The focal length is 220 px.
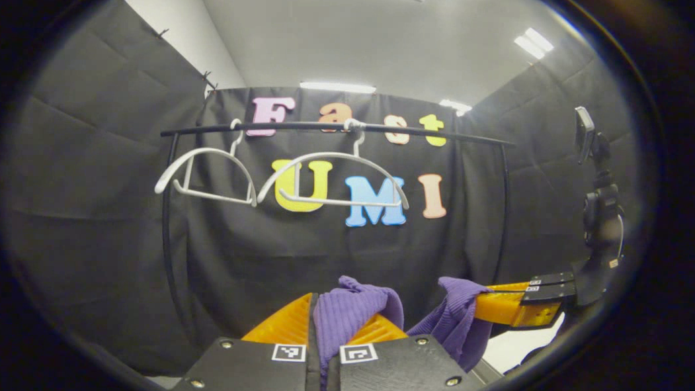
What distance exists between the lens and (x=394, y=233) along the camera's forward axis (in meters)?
1.050

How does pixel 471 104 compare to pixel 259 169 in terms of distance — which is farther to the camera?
pixel 471 104

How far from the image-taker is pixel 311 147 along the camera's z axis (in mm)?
1121

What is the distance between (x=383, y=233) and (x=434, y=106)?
1.068m

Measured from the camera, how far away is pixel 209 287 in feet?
2.771

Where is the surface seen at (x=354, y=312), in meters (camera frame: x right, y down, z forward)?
(0.006, 0.073, 0.100)

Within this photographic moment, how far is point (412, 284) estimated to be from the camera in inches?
38.97

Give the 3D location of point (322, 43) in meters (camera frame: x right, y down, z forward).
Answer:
(-0.226, -2.092, 1.950)

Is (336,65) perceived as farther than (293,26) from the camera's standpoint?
Yes

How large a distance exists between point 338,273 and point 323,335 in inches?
38.04

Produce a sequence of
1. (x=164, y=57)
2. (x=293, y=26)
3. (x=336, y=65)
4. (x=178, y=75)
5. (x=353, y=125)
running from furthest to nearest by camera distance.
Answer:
(x=336, y=65) > (x=293, y=26) > (x=178, y=75) > (x=164, y=57) > (x=353, y=125)

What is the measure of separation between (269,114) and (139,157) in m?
0.824

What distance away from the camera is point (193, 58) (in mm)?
1131

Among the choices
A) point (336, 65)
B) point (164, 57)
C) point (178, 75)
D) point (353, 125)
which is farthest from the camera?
point (336, 65)

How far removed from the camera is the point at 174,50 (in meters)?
0.640

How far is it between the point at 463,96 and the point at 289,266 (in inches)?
131.21

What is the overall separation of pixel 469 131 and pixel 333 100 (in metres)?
0.982

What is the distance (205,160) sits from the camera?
37.20 inches

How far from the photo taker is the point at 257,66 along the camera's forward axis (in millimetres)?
2251

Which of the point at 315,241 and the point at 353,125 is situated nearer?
the point at 353,125

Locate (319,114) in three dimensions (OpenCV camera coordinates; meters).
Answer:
(-0.160, -0.564, 1.209)

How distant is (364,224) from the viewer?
1045 mm

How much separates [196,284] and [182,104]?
3.924ft
